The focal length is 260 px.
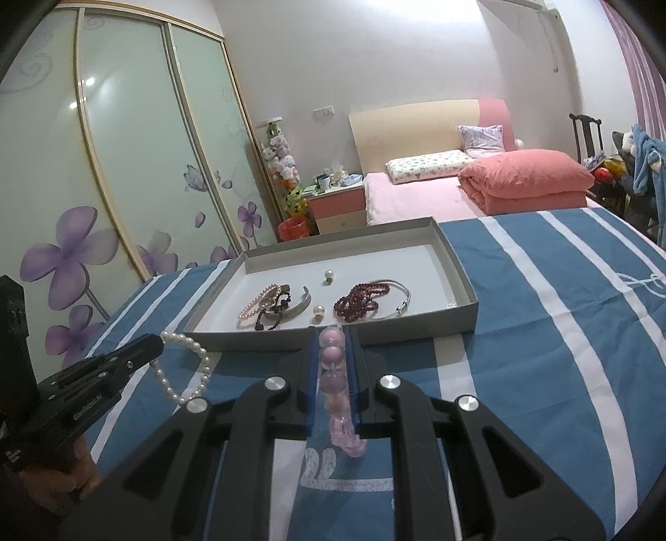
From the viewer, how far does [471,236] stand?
35.2 cm

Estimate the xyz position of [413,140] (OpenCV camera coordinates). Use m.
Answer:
(0.695, -1.119, 1.894)

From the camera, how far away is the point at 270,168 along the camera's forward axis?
2.053 meters

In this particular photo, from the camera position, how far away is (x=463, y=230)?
0.374 metres

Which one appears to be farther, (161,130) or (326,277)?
(161,130)

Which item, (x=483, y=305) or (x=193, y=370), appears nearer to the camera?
(x=483, y=305)

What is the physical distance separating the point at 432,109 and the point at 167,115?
1.991 metres

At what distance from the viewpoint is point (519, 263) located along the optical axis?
266 mm

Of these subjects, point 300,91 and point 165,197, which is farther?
point 300,91

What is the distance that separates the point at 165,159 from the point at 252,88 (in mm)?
1310

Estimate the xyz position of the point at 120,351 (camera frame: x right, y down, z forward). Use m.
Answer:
(-0.156, 0.059, 0.134)

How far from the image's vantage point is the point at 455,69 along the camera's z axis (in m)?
1.527

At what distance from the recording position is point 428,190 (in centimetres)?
147.2

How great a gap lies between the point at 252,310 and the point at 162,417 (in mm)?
189

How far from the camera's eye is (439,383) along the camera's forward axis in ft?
0.590

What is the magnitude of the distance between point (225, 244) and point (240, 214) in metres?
0.304

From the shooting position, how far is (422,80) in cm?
165.1

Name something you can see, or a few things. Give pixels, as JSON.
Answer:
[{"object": "pink bead bracelet", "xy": [335, 375]}]
